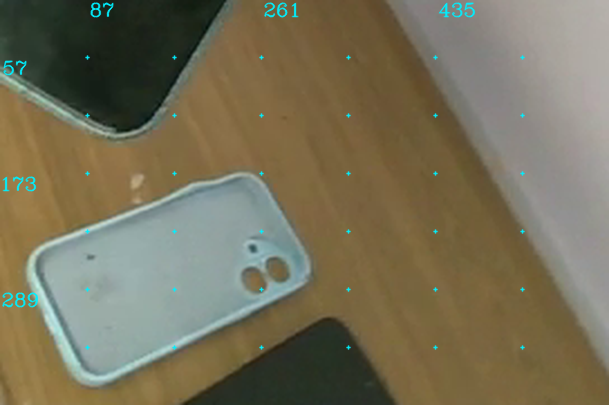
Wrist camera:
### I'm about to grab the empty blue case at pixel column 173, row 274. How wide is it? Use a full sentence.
A grasp on the empty blue case at pixel column 173, row 274 requires a jaw opening of about 8 cm.

